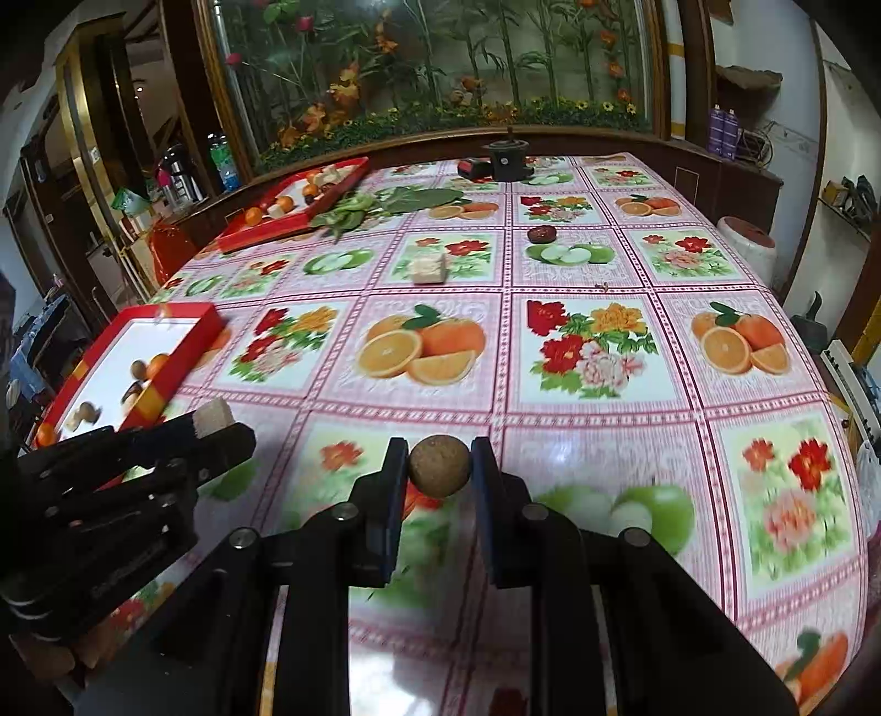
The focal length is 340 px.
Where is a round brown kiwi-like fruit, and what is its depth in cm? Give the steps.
Position in the image: (439, 458)
Edges: (439, 434), (439, 498)
Apparent size = 498 - 434 = 64 px
Actual size ≈ 2.1 cm
Depth = focal length · actual size / apparent size = 340 · 2.1 / 64 = 11.2 cm
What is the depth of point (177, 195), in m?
1.288
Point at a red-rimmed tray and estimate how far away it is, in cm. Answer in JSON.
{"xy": [237, 237], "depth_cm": 45.0}
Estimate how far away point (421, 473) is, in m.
0.104
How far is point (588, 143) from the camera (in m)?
0.965
